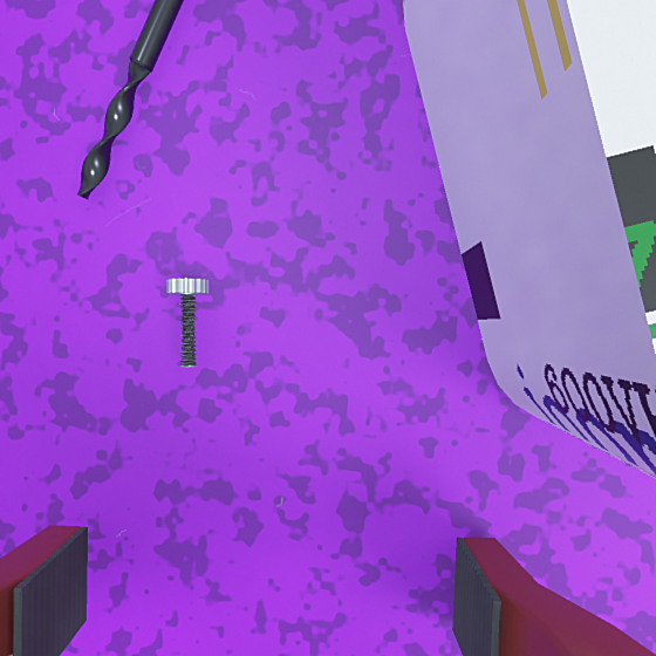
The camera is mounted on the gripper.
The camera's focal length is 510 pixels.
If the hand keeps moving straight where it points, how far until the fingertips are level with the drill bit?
0.7 cm
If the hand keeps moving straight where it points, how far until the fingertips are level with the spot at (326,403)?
0.6 cm
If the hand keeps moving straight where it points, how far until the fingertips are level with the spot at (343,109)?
0.8 cm
